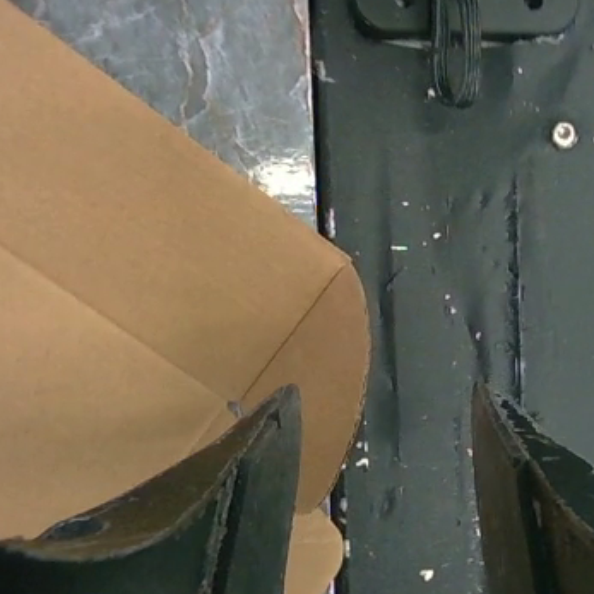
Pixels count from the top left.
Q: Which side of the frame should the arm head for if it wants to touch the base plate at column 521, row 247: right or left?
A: right
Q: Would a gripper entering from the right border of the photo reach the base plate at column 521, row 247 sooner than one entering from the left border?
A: yes
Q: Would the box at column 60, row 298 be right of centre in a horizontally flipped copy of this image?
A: yes
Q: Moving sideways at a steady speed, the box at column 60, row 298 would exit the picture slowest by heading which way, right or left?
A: right
